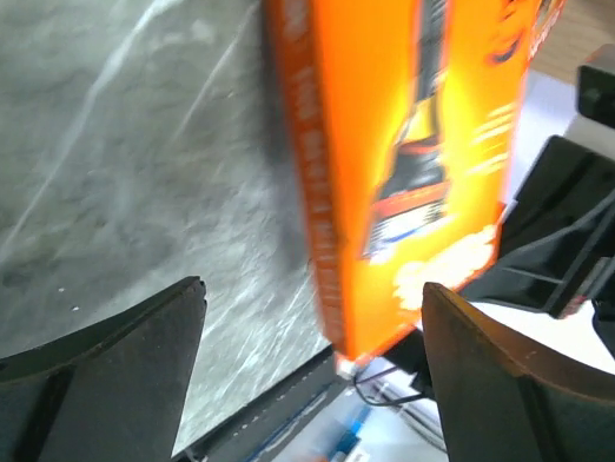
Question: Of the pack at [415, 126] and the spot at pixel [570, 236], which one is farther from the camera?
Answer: The spot at pixel [570, 236]

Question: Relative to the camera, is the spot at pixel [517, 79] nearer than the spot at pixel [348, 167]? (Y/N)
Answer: N

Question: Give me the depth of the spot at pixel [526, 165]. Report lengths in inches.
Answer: 31 in

